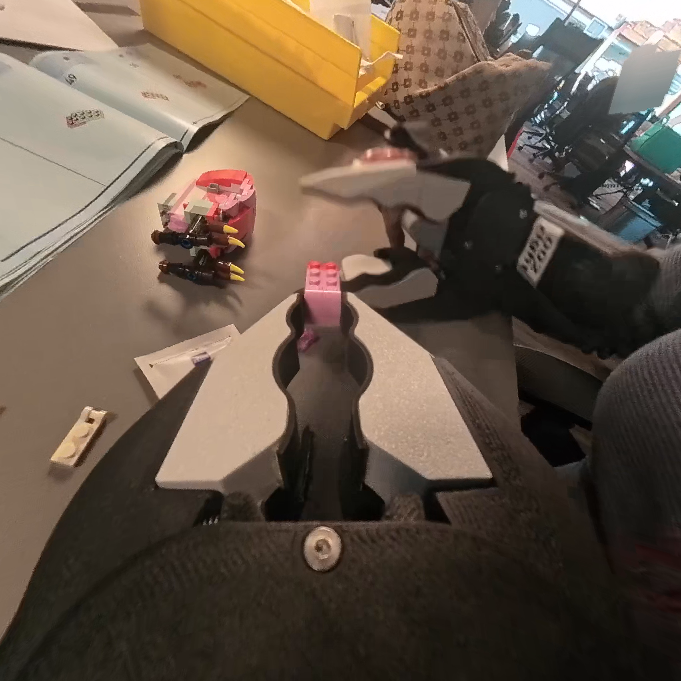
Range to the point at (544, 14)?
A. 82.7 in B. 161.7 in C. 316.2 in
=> B
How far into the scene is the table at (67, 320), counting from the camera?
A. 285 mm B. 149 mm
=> B
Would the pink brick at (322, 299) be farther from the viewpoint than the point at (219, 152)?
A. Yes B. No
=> B
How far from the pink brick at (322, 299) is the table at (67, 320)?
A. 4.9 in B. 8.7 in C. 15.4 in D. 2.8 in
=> A
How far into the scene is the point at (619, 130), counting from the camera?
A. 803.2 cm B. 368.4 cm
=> B
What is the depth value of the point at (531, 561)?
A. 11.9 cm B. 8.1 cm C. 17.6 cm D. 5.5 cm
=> D
